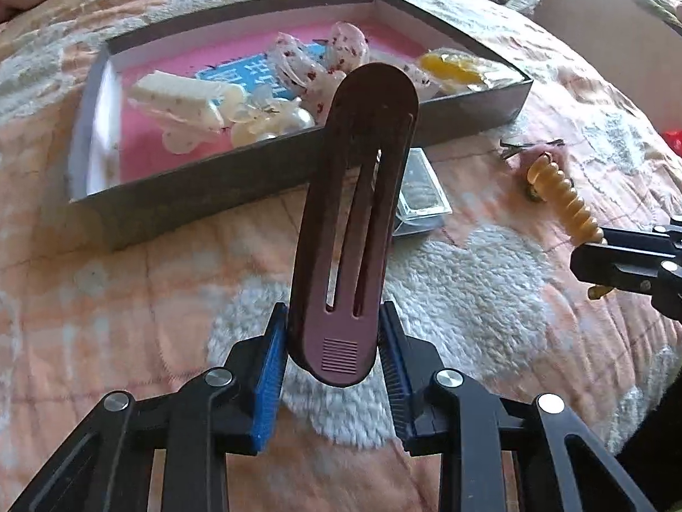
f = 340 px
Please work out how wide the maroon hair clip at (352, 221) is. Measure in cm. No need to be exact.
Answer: 3 cm
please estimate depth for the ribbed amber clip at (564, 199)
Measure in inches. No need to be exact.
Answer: 5 in
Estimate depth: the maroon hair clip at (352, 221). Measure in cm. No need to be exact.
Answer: 12 cm
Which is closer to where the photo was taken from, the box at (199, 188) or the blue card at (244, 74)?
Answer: the box
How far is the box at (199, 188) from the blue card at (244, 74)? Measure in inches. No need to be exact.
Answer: 6 in
